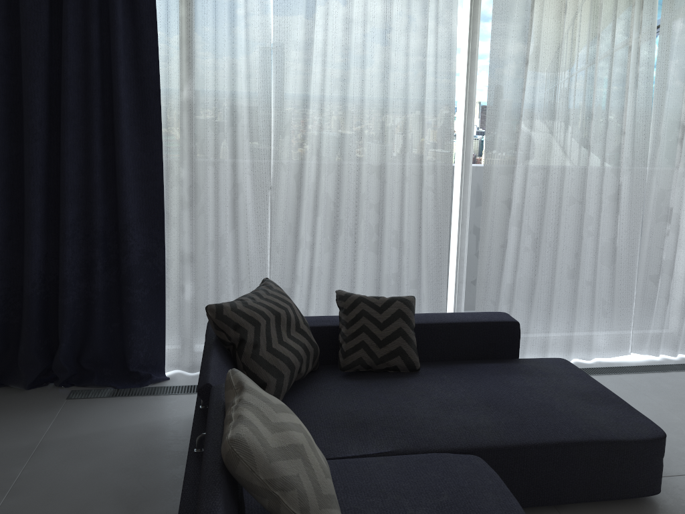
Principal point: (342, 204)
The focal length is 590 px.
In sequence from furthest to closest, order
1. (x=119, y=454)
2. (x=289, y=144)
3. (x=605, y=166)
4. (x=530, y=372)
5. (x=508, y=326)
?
(x=605, y=166) → (x=289, y=144) → (x=508, y=326) → (x=530, y=372) → (x=119, y=454)

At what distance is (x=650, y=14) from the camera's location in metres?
3.66

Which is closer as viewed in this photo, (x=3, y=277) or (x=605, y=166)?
(x=3, y=277)

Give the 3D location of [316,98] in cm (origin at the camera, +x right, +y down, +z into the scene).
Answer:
(-16, -62, 347)

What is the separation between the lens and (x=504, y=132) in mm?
3638

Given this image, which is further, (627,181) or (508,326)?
(627,181)

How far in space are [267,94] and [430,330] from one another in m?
1.59

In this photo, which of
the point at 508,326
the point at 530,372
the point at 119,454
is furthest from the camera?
the point at 508,326

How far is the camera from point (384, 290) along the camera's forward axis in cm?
367

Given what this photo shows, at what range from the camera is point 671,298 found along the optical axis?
4.00 meters

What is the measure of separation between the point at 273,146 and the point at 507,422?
6.32 feet

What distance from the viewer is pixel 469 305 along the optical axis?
3956mm

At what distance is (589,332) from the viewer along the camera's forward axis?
3868mm

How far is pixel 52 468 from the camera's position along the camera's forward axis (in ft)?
8.31

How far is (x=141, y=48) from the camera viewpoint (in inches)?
125

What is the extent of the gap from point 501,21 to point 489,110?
53 cm

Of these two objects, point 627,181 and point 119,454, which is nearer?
point 119,454

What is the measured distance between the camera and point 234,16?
128 inches

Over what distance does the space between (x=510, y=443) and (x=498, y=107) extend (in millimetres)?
2012

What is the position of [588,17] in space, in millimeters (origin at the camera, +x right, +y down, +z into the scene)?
(1499, -1141, 3603)

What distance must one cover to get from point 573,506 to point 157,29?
9.86 feet

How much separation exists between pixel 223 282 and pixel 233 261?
150mm

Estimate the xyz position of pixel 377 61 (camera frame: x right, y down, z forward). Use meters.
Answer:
(0.21, -0.84, 3.48)
